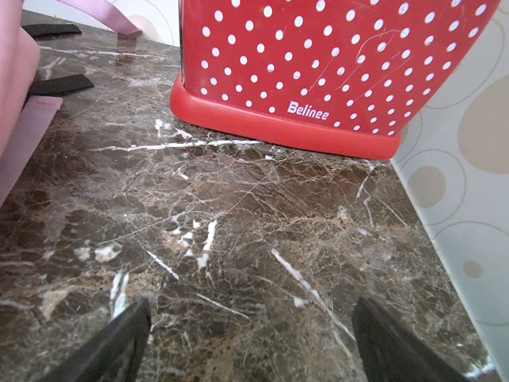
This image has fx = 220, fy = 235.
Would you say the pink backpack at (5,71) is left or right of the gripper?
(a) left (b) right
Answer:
(a) left
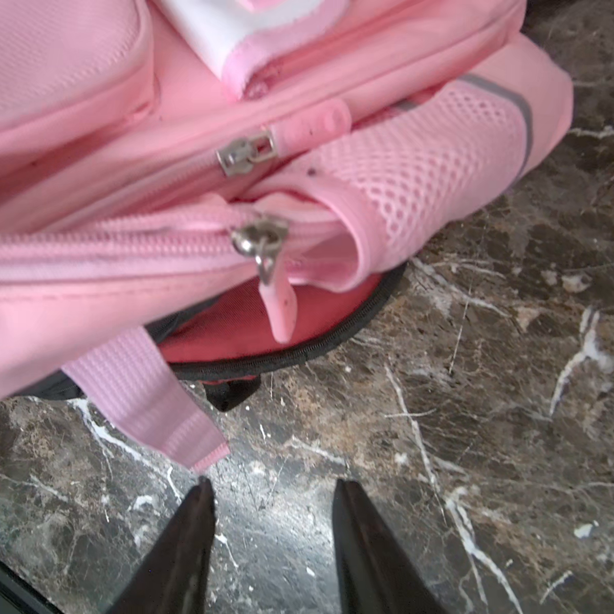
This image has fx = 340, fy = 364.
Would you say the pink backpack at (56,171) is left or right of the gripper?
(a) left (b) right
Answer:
(a) left
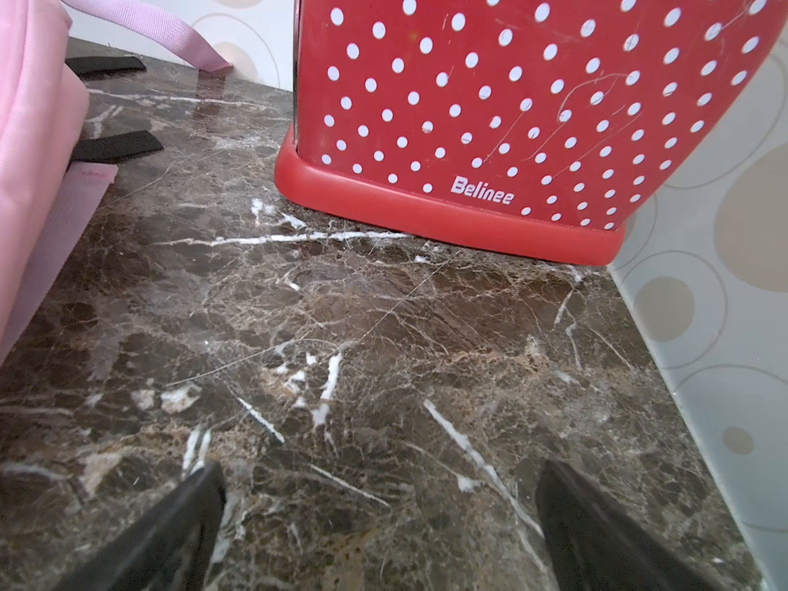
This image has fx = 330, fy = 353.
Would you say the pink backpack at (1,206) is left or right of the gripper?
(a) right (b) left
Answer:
(b) left
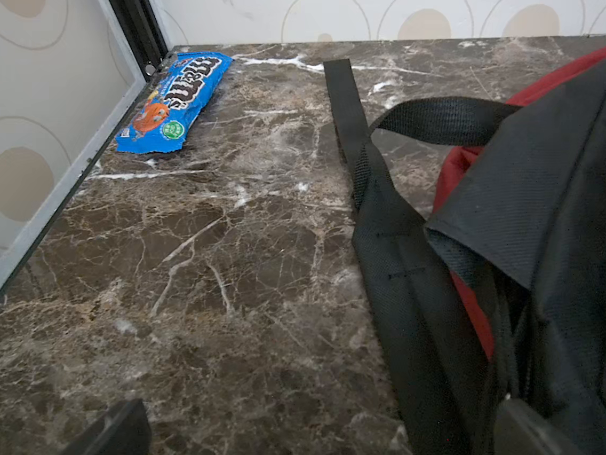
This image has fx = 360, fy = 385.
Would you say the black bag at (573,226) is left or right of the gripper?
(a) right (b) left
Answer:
(a) right
